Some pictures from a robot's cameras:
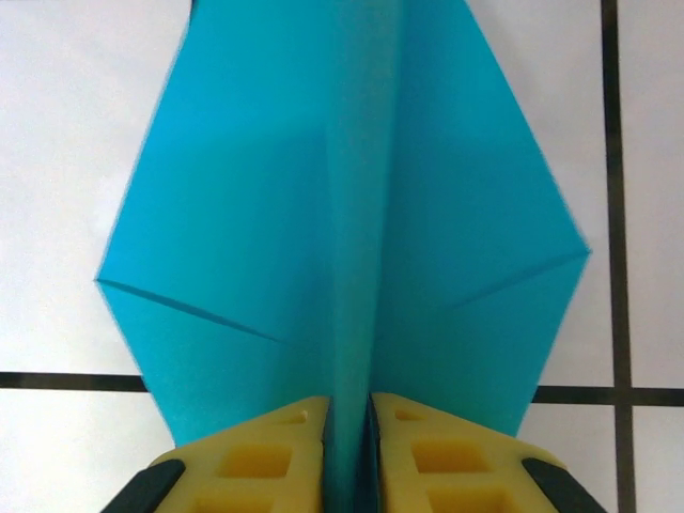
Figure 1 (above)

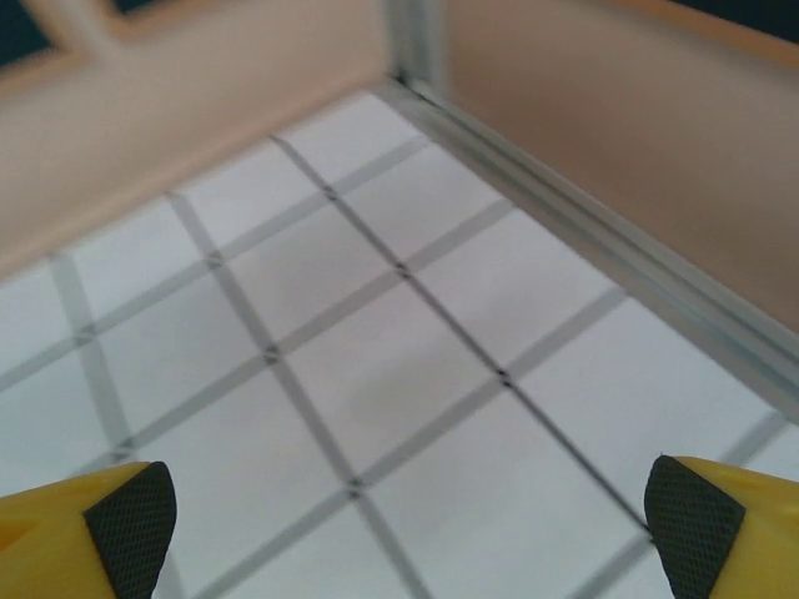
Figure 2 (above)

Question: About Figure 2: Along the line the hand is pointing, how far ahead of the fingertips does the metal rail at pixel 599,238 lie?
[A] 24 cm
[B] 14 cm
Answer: A

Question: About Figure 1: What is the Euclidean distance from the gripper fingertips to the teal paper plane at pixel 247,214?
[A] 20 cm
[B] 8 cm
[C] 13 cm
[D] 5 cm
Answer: D

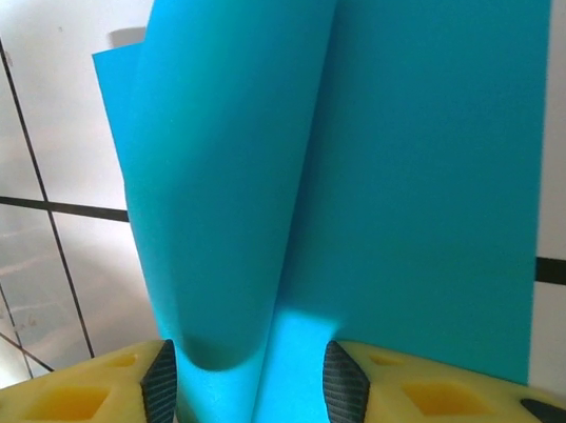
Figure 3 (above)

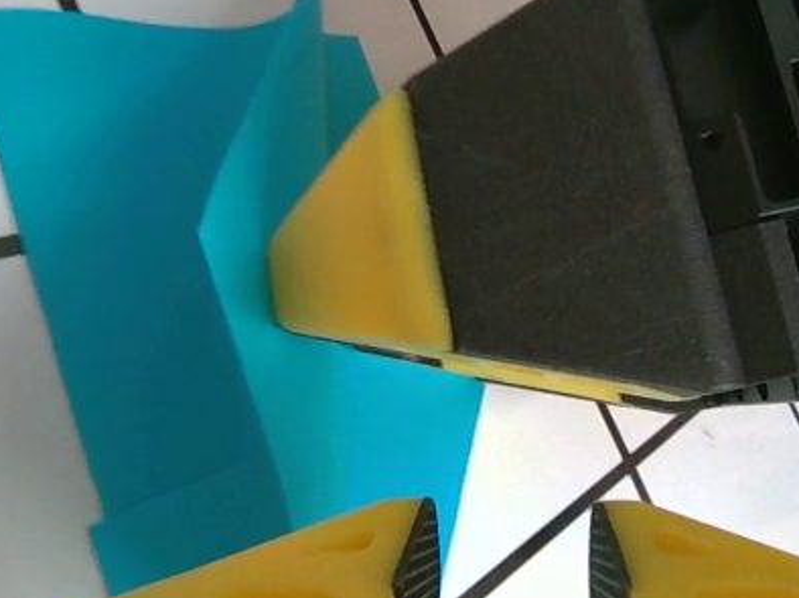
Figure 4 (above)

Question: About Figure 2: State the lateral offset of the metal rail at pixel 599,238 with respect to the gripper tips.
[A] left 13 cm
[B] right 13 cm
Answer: B

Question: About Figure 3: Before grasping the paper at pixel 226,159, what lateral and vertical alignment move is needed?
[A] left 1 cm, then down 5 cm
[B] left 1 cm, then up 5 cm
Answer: B

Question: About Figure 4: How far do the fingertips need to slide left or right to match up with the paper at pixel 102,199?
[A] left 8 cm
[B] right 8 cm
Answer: A

